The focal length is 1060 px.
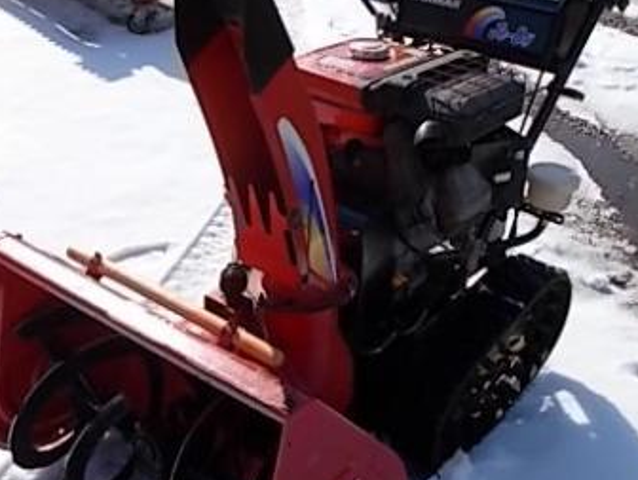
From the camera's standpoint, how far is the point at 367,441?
234 cm

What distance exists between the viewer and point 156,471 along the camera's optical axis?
2.74 m

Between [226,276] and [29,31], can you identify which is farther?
[29,31]

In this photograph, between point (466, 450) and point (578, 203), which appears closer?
point (466, 450)

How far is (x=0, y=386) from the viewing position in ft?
9.76

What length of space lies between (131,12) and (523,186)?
15.5 feet

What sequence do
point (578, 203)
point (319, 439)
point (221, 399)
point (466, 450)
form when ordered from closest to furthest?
point (319, 439)
point (221, 399)
point (466, 450)
point (578, 203)

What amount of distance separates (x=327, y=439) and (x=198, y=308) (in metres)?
0.54

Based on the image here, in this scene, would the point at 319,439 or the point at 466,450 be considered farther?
the point at 466,450

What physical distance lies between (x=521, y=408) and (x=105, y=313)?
1.48m

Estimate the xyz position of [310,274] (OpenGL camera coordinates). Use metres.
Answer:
(-0.02, -0.08, -2.44)

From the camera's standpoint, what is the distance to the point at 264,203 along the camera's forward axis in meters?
2.37

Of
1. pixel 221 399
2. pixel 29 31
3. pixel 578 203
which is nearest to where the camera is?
pixel 221 399

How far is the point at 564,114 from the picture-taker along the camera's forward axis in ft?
19.1

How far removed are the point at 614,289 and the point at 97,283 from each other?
2.28 m

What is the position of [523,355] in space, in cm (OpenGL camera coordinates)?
(65, -37, -337)

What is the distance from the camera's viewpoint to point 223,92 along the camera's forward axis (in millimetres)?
2270

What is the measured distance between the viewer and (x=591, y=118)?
575 centimetres

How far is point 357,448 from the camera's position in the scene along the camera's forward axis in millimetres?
2326

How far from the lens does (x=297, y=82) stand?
2.21m

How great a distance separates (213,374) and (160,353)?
6.4 inches

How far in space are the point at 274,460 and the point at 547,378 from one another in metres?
1.51

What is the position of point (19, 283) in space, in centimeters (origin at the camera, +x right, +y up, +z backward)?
(-80, -12, -287)
